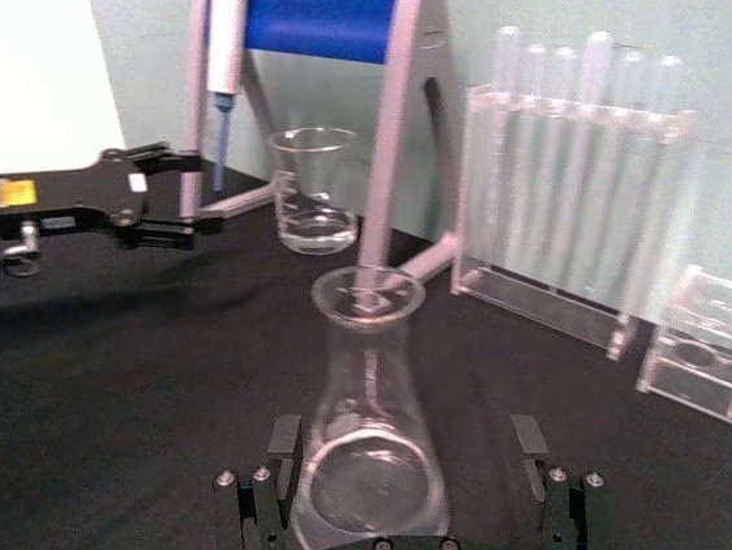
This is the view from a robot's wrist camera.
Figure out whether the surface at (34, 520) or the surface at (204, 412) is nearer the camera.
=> The surface at (34, 520)
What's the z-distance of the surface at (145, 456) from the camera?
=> Around 12.7 inches
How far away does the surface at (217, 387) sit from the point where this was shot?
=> Around 14.8 inches
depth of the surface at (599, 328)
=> Around 16.6 inches
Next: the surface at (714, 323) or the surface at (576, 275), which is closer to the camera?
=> The surface at (714, 323)
